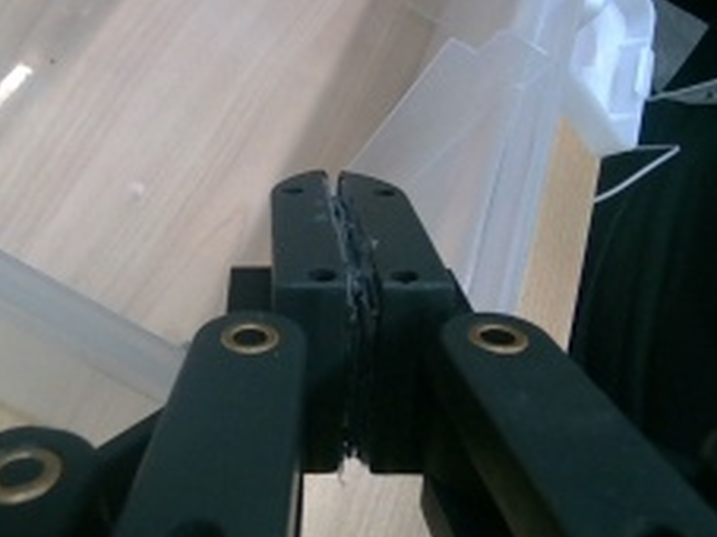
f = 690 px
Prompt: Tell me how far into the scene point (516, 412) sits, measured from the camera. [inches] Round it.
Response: 3 in.

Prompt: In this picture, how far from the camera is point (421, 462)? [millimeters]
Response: 90 mm.

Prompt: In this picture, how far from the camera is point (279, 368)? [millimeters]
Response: 73 mm.

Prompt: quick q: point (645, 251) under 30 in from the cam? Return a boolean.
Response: True

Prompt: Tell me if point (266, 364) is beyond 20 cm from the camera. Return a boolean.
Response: False

